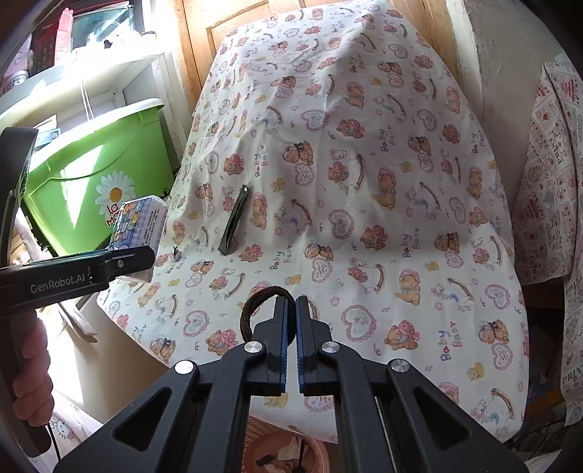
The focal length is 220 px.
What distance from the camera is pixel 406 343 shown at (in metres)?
0.16

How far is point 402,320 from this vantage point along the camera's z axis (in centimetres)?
17.7

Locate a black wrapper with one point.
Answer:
(233,222)

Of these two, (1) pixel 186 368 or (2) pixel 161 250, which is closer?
(1) pixel 186 368

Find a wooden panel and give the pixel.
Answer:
(196,47)

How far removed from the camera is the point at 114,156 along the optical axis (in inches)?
14.33

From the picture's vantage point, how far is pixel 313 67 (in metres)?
0.26

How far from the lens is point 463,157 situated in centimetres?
23.9

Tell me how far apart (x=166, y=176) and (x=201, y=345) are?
0.52 metres

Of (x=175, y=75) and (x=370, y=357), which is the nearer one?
(x=370, y=357)

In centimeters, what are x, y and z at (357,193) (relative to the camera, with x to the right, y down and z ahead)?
(7.6, -5.8, 24.2)

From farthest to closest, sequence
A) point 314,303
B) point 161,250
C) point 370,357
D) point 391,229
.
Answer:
point 161,250
point 391,229
point 314,303
point 370,357

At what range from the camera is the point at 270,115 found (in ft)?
0.81

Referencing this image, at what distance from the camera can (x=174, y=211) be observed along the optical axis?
39.4 cm

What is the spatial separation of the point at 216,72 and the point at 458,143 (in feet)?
1.61

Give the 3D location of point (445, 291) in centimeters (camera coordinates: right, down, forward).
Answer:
(16.0, 4.8, 18.9)

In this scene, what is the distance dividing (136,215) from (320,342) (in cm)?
17.6

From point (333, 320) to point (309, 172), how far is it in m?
0.17

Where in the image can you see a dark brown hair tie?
(254, 307)

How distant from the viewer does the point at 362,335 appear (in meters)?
0.17
